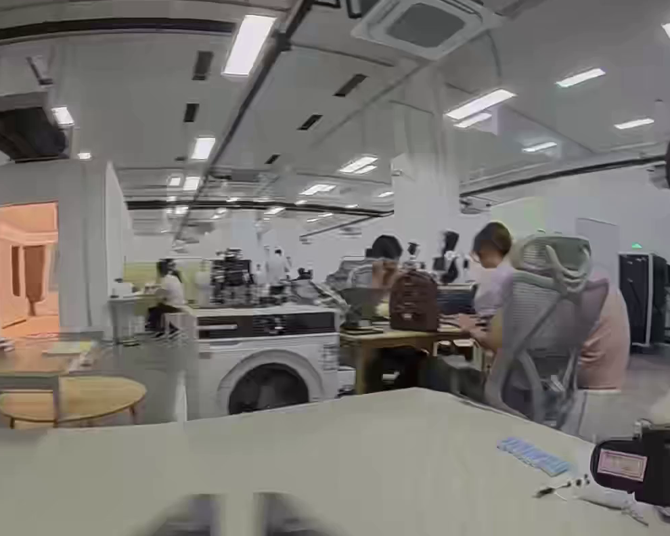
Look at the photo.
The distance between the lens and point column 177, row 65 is 252.2 inches.
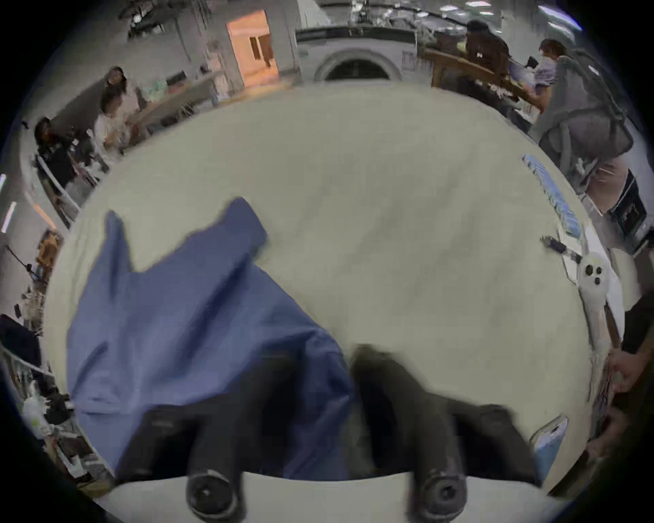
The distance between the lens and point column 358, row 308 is 4.8 inches.
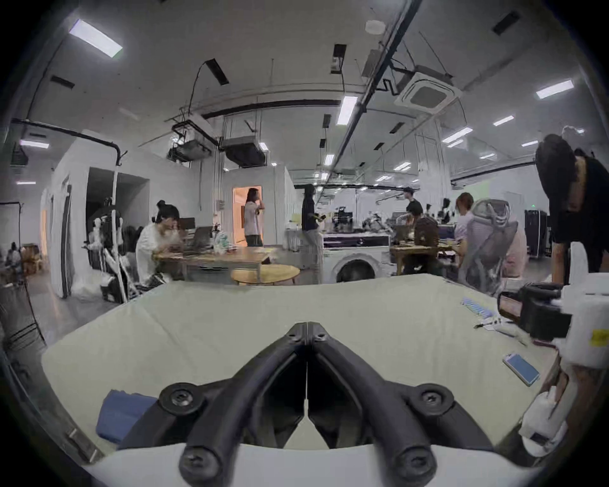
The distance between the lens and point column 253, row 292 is 39.8 inches.
